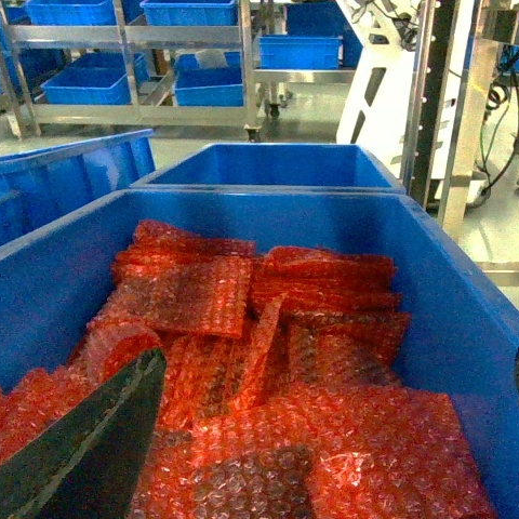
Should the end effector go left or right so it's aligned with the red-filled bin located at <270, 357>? left
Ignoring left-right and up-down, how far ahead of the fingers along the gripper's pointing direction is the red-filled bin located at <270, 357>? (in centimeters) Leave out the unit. 17.7
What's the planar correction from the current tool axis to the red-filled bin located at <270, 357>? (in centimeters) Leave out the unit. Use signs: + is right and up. (-3.3, -15.6)
